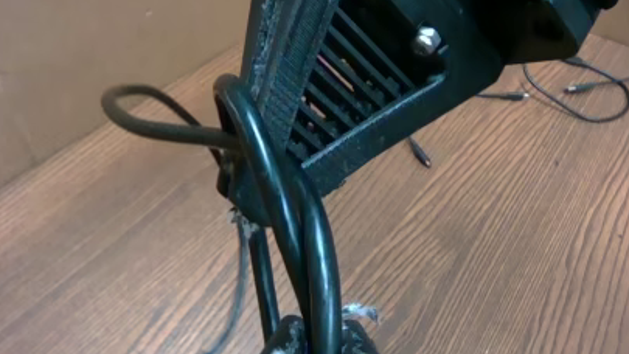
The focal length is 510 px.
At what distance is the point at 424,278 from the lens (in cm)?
50.3

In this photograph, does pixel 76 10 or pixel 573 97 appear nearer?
pixel 76 10

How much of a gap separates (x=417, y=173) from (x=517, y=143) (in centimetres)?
15.0

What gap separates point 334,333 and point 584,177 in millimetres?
611

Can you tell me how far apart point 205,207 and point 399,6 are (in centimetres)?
46.5

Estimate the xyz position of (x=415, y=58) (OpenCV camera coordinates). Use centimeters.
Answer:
(2.6, -3.1, 13.1)

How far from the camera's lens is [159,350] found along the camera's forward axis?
1.476ft

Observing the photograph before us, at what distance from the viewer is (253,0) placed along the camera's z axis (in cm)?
14.1

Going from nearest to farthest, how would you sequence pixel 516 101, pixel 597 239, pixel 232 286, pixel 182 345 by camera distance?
pixel 182 345, pixel 232 286, pixel 597 239, pixel 516 101

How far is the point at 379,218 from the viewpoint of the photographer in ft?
1.814

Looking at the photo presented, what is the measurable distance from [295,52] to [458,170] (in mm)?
518

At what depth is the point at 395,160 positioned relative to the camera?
61.4 centimetres

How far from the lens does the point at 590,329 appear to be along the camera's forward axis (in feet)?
1.535

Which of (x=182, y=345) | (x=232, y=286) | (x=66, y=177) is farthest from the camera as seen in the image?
(x=66, y=177)

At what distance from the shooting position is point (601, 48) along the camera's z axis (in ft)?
2.620

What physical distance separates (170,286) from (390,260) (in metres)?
0.219

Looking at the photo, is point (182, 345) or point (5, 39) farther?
point (5, 39)

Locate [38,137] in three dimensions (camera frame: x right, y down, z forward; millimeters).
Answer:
(-318, -46, 586)

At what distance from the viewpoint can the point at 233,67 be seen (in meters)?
0.738

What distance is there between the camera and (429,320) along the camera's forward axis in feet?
1.547

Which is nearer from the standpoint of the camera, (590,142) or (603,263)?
(603,263)

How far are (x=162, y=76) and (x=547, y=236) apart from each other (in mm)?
524

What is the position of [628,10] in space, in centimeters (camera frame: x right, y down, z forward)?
(50.0, -26.6, 77.8)
